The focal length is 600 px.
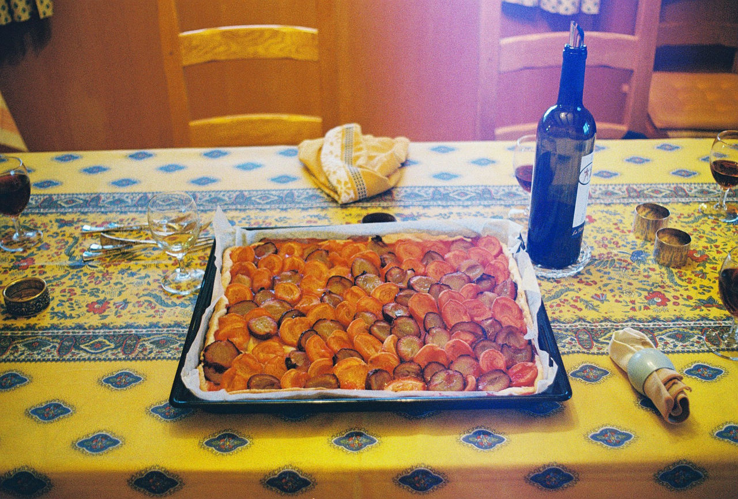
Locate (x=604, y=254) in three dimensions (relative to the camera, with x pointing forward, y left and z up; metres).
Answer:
(1.17, -0.46, -0.01)

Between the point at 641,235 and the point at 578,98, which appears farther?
the point at 641,235

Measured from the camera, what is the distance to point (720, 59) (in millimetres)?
3264

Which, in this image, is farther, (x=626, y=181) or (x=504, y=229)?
(x=626, y=181)

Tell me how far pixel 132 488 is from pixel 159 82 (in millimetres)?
2737

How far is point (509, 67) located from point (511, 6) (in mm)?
1859

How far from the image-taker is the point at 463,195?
4.55ft

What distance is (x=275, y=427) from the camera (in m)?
0.80

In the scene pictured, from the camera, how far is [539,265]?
3.67 feet

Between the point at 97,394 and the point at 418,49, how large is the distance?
2.55 metres

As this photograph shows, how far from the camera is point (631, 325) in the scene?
0.98 m

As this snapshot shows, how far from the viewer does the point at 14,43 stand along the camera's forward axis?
3004 mm

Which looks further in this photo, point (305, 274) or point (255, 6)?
point (255, 6)

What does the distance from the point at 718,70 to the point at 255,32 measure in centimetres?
274

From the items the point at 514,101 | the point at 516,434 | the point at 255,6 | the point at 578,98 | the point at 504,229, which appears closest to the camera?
the point at 516,434

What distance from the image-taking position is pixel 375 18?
2.95m

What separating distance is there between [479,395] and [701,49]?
321 cm

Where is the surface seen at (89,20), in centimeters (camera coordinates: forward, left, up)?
(297, 138, 113)

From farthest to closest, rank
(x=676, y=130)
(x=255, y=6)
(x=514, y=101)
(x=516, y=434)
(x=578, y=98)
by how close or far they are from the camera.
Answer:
(x=514, y=101)
(x=255, y=6)
(x=676, y=130)
(x=578, y=98)
(x=516, y=434)

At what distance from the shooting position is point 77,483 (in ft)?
2.50

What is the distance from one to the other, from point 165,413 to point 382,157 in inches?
32.5

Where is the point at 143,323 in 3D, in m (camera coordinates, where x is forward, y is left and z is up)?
(1.02, 0.38, -0.13)

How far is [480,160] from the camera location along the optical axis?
1.55m
